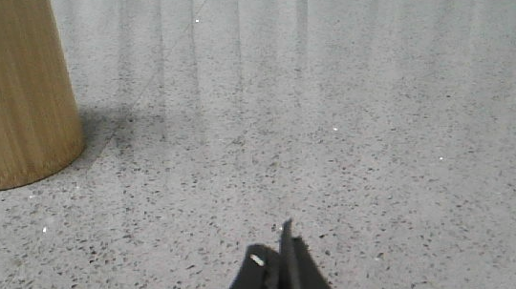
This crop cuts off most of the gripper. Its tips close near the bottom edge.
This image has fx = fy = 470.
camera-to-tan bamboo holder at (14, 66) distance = 236 mm
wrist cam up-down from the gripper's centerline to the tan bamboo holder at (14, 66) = up: 27 mm
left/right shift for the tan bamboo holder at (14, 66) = left: 130 mm
